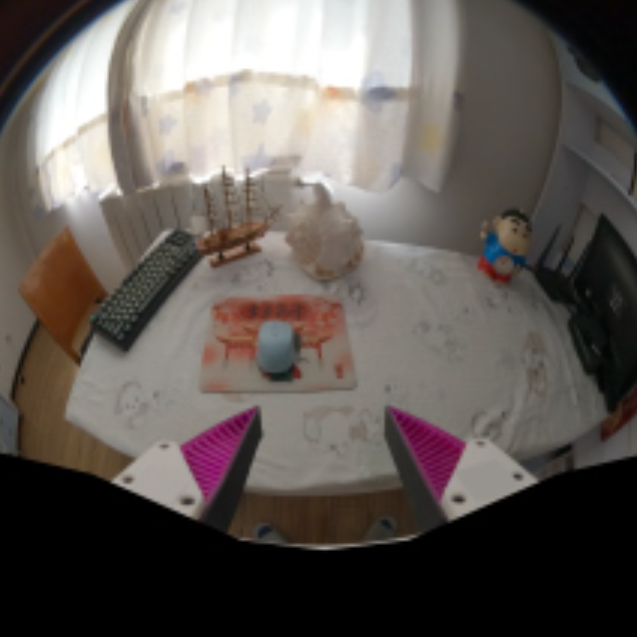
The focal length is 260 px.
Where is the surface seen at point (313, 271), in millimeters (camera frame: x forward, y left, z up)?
(566, 10, 101)

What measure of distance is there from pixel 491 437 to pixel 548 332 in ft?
1.350

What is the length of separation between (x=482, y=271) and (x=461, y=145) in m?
0.429

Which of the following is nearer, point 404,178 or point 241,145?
point 241,145

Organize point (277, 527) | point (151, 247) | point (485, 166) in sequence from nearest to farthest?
point (151, 247) → point (485, 166) → point (277, 527)

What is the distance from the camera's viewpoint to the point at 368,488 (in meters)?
0.332

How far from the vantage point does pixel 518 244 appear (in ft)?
1.650

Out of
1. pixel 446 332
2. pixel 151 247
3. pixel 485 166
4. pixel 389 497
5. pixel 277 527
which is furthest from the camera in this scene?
pixel 389 497

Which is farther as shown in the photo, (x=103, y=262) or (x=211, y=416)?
(x=103, y=262)

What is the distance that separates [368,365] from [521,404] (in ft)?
1.137

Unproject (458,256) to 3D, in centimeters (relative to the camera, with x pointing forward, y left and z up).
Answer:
(68.2, -41.1, 18.0)

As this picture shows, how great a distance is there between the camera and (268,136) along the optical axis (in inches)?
25.57

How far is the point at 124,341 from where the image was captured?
39.5 centimetres

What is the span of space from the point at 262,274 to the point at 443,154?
613mm

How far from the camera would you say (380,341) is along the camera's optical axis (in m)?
0.483

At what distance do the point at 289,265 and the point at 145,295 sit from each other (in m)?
0.333

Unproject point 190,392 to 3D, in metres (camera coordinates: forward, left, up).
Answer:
(0.382, 0.209, -0.121)

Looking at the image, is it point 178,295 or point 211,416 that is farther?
point 178,295

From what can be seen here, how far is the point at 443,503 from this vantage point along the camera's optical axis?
6.2 centimetres

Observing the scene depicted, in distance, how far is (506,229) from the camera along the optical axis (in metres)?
0.516

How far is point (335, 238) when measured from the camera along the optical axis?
1.717 ft

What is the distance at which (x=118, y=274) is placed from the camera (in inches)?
43.94

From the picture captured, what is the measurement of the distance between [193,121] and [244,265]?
1.677ft
